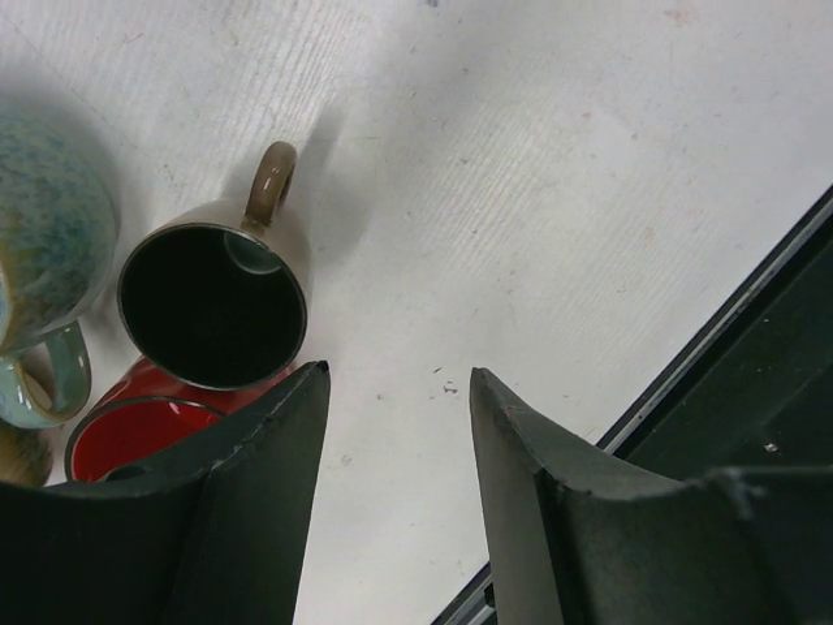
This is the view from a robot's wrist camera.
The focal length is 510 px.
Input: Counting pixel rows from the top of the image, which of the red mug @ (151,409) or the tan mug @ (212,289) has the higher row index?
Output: the red mug
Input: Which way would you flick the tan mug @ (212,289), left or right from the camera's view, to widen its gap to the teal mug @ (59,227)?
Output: right
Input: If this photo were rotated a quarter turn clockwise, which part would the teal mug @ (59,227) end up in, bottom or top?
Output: top
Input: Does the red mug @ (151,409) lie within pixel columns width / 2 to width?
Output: no
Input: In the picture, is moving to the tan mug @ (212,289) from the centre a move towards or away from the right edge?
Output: away from
